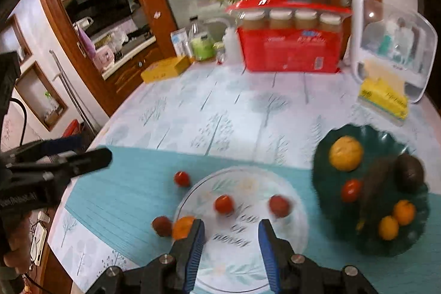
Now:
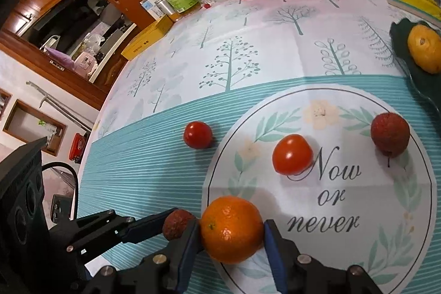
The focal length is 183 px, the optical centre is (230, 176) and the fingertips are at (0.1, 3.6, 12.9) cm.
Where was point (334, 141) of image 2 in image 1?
[249, 203]
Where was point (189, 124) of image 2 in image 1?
[179, 171]
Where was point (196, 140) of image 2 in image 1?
[180, 181]
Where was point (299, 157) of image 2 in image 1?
[226, 206]
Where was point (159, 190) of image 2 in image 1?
[151, 202]
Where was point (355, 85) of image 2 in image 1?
[277, 173]
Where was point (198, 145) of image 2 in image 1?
[181, 184]
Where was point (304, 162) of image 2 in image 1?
[229, 209]
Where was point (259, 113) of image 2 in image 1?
[218, 176]
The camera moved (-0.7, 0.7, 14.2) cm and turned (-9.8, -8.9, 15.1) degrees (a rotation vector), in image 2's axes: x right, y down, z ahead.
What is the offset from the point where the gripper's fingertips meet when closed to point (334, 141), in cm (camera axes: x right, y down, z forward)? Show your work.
In image 1: (249, 203)
Lens distortion: too large to triangulate
Estimated depth ≈ 12.3 cm
Right of the camera ≈ 8.0 cm
Down from the camera ≈ -2.6 cm
Offset = (right, down, depth) - fingertips = (8.0, -2.6, 12.3) - (0.1, 3.6, 12.9) = (7.9, -6.2, -0.6) cm
Would the fingertips close on that exact spot? no
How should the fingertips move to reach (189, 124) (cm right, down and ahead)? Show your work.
In image 1: (179, 171)
Lens distortion: too large to triangulate
Estimated depth ≈ 16.2 cm
Right of the camera ≈ -3.8 cm
Down from the camera ≈ -4.8 cm
Offset = (right, down, depth) - fingertips = (-3.8, -4.8, 16.2) - (0.1, 3.6, 12.9) = (-3.9, -8.4, 3.3) cm
Would the fingertips close on that exact spot? no
